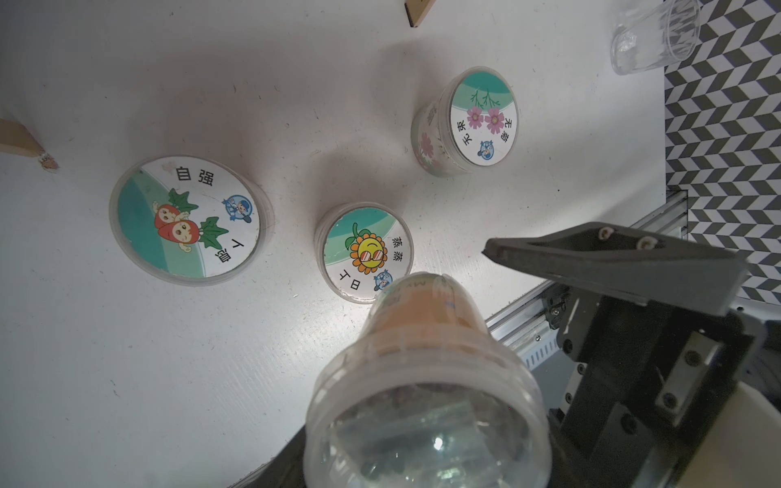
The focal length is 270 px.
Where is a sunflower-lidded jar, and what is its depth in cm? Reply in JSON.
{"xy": [364, 251], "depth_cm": 23.8}
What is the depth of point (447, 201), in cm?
35.7
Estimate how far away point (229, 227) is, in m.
0.193
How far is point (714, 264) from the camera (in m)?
0.091
